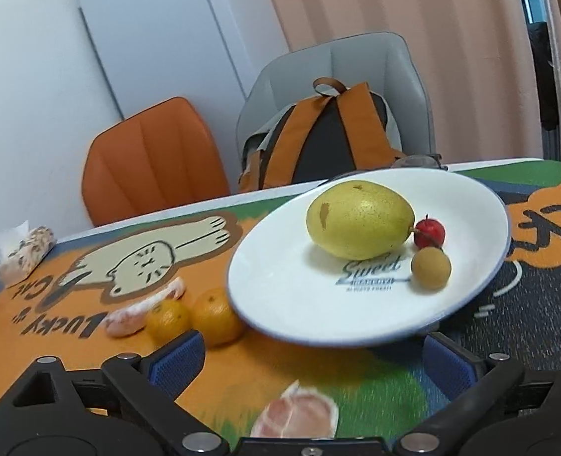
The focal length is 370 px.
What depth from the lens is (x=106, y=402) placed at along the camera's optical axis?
81mm

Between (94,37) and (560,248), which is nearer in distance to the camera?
(560,248)

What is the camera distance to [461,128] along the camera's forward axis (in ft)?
4.296

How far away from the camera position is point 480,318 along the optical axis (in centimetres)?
19.9

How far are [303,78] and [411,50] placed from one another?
26.75 inches

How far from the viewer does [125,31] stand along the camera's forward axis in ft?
3.426

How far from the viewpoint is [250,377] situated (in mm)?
229

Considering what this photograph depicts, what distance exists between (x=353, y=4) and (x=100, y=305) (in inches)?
52.39

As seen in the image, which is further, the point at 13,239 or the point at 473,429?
the point at 13,239

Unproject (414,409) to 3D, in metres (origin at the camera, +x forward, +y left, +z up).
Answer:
(0.167, -0.068, -0.094)

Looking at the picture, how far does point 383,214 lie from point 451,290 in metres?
0.070

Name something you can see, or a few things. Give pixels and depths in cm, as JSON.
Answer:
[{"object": "round white plate", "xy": [291, 305], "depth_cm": 25.9}, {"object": "small round brown fruit", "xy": [430, 267], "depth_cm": 22.0}, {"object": "small red fruit", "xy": [429, 231], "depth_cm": 25.4}]

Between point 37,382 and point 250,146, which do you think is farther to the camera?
point 250,146

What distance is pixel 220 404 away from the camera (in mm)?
216

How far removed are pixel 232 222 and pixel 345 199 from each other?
22.0 cm

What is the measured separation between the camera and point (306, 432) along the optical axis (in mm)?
161

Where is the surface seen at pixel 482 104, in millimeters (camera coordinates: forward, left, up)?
(1232, -769, 489)

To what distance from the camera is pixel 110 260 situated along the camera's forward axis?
499 mm
